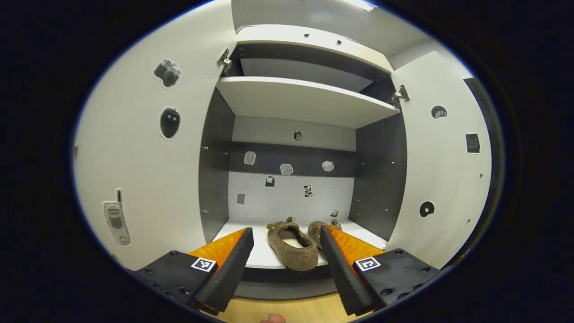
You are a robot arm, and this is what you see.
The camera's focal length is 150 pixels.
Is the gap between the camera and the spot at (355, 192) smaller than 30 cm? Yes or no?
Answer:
No
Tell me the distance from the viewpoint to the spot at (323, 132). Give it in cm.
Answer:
54.3 cm
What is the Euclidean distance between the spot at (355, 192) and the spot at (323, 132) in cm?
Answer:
30.4 cm
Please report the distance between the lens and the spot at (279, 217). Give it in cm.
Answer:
52.0 cm
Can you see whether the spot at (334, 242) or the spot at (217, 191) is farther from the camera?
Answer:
The spot at (217, 191)
